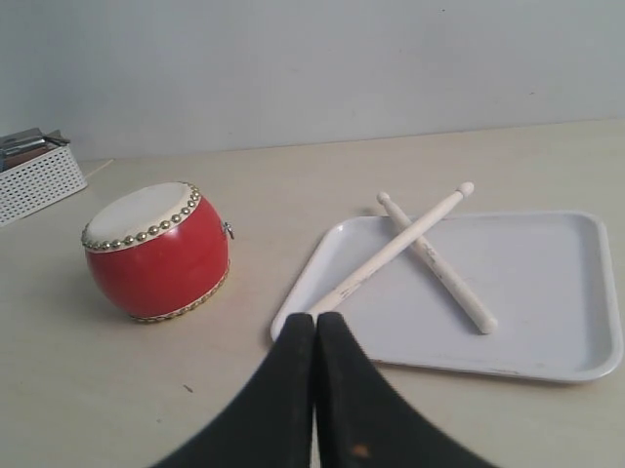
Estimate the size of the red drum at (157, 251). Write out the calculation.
True size ≈ 13.2 cm
Opposite edges: (107, 297), (210, 203)
Size in the image = √((210 − 107)² + (297 − 203)²) = 139 px
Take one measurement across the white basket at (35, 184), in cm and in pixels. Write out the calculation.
True size ≈ 8.7 cm
Opposite edges: (25, 163), (44, 206)
Size in the image = √((44 − 25)² + (206 − 163)²) = 47 px
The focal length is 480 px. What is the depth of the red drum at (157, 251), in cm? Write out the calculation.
Depth = focal length × true size ÷ size in the image = 480 × 13.2 ÷ 139 = 45.6 cm
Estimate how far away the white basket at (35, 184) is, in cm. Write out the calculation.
Depth = focal length × true size ÷ size in the image = 480 × 8.7 ÷ 47 = 88.9 cm
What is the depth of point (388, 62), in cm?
65.6
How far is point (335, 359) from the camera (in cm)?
9.1
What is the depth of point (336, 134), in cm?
76.2
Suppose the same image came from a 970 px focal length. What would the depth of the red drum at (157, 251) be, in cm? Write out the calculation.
Depth = focal length × true size ÷ size in the image = 970 × 13.2 ÷ 139 = 92.1 cm
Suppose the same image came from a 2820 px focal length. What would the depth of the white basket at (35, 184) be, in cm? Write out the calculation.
Depth = focal length × true size ÷ size in the image = 2820 × 8.7 ÷ 47 = 522.0 cm
